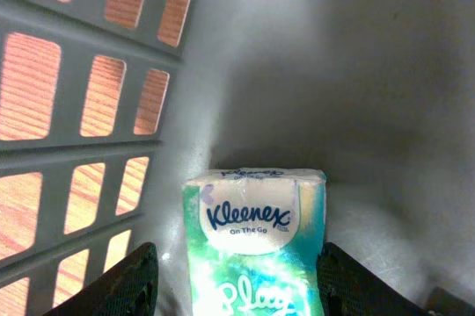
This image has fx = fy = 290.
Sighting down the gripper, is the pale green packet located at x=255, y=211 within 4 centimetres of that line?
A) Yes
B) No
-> A)
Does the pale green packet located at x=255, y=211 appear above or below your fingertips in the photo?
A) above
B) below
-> A)
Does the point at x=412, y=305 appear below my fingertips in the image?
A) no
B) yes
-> B)
